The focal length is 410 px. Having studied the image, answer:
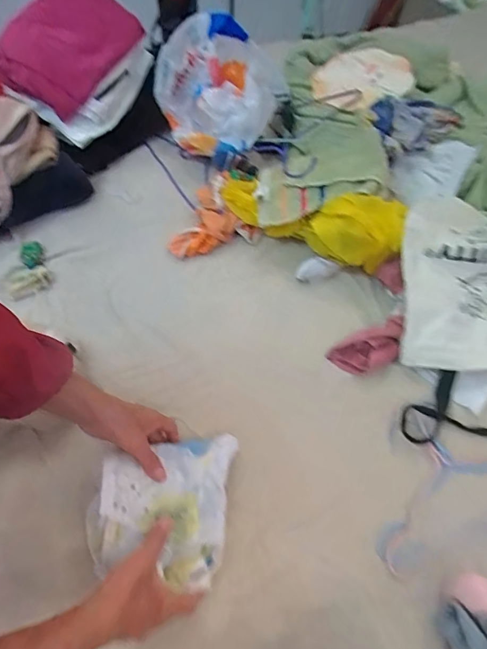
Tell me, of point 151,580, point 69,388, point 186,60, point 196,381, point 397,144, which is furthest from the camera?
point 186,60

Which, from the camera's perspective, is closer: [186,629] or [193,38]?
[186,629]

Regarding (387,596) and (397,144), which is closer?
(387,596)

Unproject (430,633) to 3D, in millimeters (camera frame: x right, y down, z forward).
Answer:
(213, 353, 464)

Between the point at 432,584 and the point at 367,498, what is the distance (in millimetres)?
114

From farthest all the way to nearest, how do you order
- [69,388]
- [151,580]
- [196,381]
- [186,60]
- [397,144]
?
[186,60], [397,144], [196,381], [69,388], [151,580]

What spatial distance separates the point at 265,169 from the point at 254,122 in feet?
0.304

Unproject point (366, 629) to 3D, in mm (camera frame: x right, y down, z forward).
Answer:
(139, 345, 460)

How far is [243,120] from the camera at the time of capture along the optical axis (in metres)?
0.796

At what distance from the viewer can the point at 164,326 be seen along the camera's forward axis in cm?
66.8

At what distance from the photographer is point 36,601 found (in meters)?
0.460

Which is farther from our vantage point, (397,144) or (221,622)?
(397,144)

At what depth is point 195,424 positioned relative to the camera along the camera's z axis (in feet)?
1.931

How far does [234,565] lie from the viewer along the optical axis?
0.489m

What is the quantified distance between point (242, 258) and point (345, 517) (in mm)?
441

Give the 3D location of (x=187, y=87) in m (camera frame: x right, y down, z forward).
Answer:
(-0.115, -0.485, 0.842)

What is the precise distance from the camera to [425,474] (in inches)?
22.20

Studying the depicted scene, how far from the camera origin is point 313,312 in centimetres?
71.0

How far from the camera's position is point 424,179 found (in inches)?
30.30

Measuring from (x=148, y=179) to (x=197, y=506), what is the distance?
0.644 metres

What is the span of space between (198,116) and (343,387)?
619 mm

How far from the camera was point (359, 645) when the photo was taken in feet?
1.480

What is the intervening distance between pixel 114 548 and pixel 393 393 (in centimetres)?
42.6
